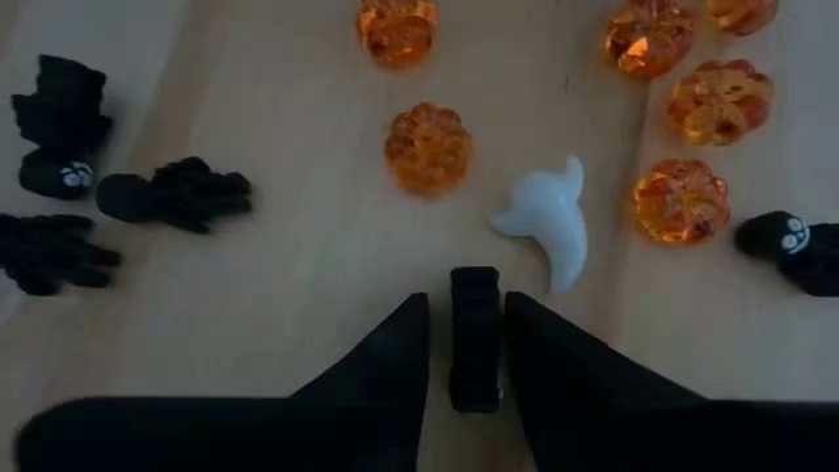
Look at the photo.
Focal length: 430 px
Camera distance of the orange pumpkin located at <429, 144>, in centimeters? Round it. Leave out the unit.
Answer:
11
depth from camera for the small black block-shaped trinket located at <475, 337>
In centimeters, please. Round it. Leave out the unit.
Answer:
10
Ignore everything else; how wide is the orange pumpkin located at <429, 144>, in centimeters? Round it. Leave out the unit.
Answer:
2
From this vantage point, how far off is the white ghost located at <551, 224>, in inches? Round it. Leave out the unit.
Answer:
4
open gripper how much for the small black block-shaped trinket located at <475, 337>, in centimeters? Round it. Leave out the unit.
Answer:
1
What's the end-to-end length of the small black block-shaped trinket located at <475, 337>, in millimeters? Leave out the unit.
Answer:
34
